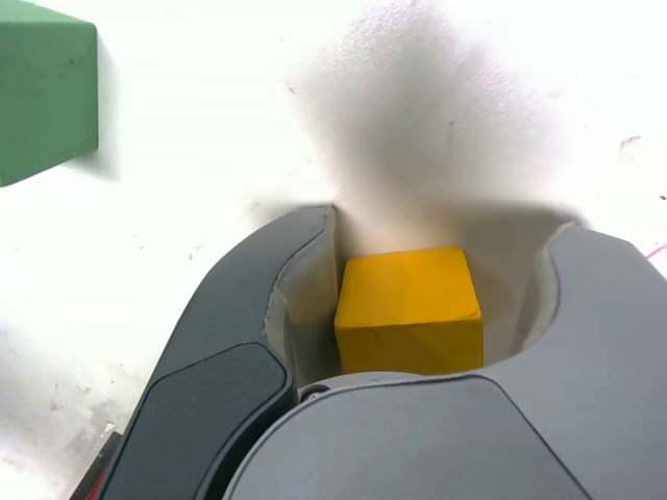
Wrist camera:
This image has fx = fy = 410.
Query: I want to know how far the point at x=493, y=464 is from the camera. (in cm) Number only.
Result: 5
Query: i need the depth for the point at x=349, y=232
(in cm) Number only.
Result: 14
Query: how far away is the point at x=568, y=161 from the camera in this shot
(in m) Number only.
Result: 0.12
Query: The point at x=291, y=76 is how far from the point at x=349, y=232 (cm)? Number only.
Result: 5
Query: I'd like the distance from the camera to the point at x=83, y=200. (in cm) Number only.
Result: 15
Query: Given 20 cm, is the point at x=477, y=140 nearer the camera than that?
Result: yes
